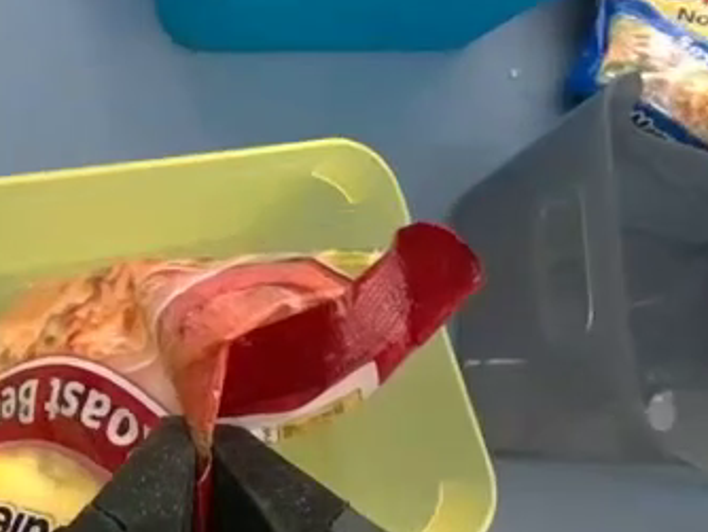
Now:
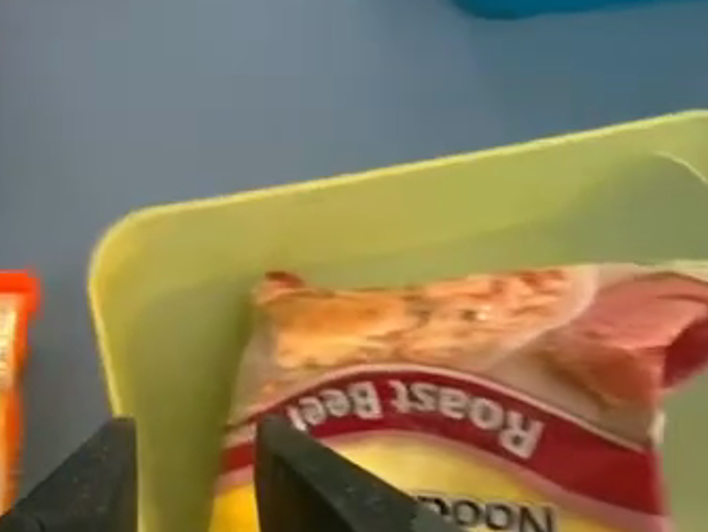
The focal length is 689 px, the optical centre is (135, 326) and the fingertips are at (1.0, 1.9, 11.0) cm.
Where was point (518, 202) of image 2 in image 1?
[203, 213]
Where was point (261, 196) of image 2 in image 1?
out of view
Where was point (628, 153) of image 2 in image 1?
[289, 172]
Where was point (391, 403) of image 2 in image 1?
[44, 406]
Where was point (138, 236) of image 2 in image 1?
out of view
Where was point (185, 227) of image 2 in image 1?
out of view
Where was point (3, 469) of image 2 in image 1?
out of view
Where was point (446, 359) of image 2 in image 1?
[104, 355]
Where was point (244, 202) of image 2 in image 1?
out of view
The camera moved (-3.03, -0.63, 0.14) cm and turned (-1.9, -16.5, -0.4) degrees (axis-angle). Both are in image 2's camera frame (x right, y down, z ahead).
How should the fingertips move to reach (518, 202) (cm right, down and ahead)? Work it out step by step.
Same point in image 1: (203, 213)
Lens distortion: small
Without the rotation = (203, 213) rotated by (1.9, 16.5, 0.4) degrees = (417, 181)
Disparity in x = 417 − 518 = -101 px
Pixels from centre = 417 − 135 = 282 px
Depth = (focal length × move right − pixels from centre × move ahead) / disparity = (689 × (-3.03) − 282 × 0.14) / (-101) = (-2087.67 − 39.48) / (-101) = -2127.15 / (-101) = 21.1 cm
Right of the camera ≈ 11.9 cm
Down from the camera ≈ -3.8 cm
From the fingertips = (right, down, depth) − fingertips = (11.9, -3.8, 21.1) − (1.0, 1.9, 11.0) = (10.9, -5.7, 10.1) cm
Is that point where the fingertips would close? no
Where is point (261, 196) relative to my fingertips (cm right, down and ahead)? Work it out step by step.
Same point in image 1: out of view, so can't triangulate
Depth ≈ 17.9 cm
Right of the camera = (x − centre x) × depth / focal length = (261 − 135) × 17.9 / 689 = 3.3 cm
Down from the camera = (y − centre y) × depth / focal length = (196 − 326) × 17.9 / 689 = -3.4 cm
From the fingertips = (right, down, depth) − fingertips = (3.3, -3.4, 17.9) − (1.0, 1.9, 11.0) = (2.3, -5.3, 6.9) cm
Is that point where the fingertips would close? no
